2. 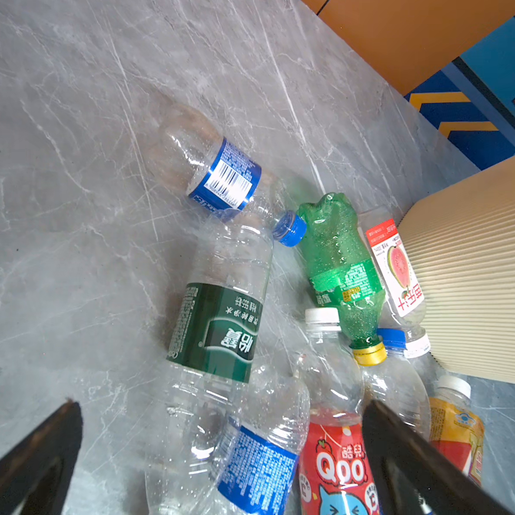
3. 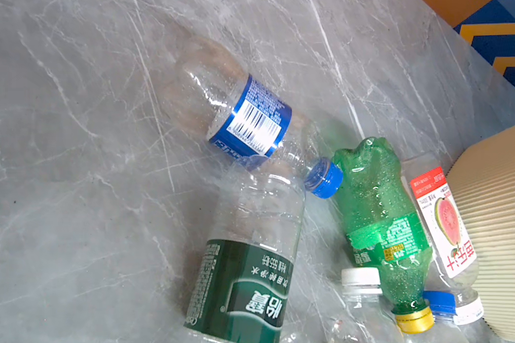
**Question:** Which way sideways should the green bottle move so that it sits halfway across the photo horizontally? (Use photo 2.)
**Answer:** left

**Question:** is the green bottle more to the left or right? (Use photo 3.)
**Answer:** right

